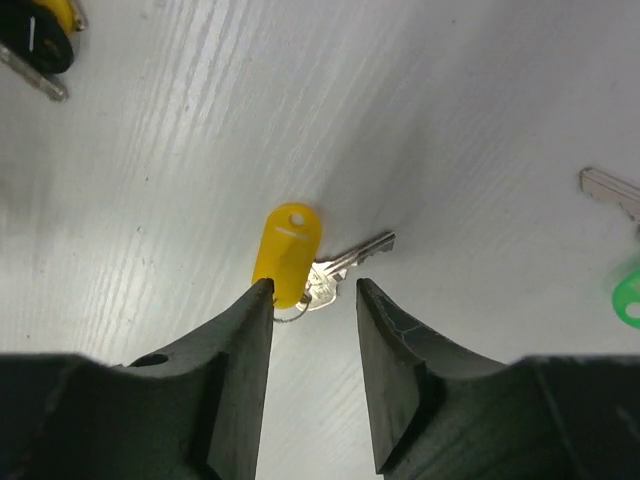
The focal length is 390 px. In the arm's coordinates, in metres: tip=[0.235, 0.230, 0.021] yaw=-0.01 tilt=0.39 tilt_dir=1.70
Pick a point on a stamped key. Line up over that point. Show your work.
Stamped key: pixel (327, 274)
Going straight down, the gripper lands at: (316, 269)
Gap right in the picture ≈ 0.004 m
Gap up in the picture ≈ -0.003 m
Picture right, in the arm's axes = (cos(yaw), sin(yaw)) = (cos(-0.01), sin(-0.01)) = (1.000, -0.010)
Picture up, in the arm's axes = (-sin(yaw), cos(yaw)) = (0.010, 1.000)
Move = gap right · picture right + gap up · picture up = 0.004 · (1.000, -0.010) + (-0.003) · (0.010, 1.000) = (0.004, -0.003) m
Goal = tip + move = (0.235, 0.230) + (0.004, -0.003) = (0.239, 0.227) m
Length of the move = √(0.004² + (-0.003)²) = 0.005 m
Lined up to begin with (within 0.02 m)? 0.005 < 0.02, so yes
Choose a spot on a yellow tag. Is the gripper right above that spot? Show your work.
Yellow tag: pixel (292, 234)
Going straight down, the gripper lands at: (316, 269)
Gap right in the picture ≈ -0.009 m
Gap up in the picture ≈ 0.017 m
Picture right, in the arm's axes = (cos(yaw), sin(yaw)) = (cos(-0.01), sin(-0.01)) = (1.000, -0.010)
Picture up, in the arm's axes = (-sin(yaw), cos(yaw)) = (0.010, 1.000)
Move = gap right · picture right + gap up · picture up = -0.009 · (1.000, -0.010) + 0.017 · (0.010, 1.000) = (-0.009, 0.017) m
Goal = tip + move = (0.235, 0.230) + (-0.009, 0.017) = (0.226, 0.247) m
Length of the move = √((-0.009)² + 0.017²) = 0.019 m
Lined up (within 0.02 m)? 0.019 < 0.02, so yes
